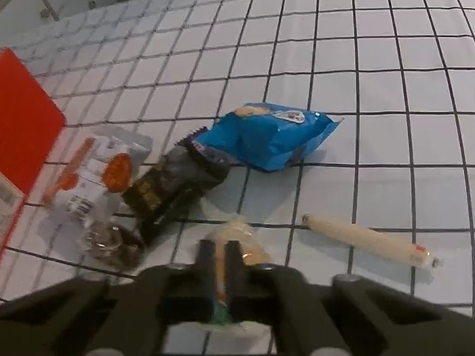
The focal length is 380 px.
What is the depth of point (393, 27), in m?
0.310
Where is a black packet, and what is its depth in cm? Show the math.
Pixel: (191, 169)
Edge pixels: (135, 218), (215, 149)
Size in the image = sqrt((215 - 135)**2 + (218 - 149)**2) = 106 px
Actual size ~ 7.1 cm
Depth = focal length * actual size / size in the image = 380 * 7.1 / 106 = 25.5 cm
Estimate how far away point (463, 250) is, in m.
0.185
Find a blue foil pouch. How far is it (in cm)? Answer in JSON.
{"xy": [268, 137], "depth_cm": 22.8}
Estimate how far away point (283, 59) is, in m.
0.328
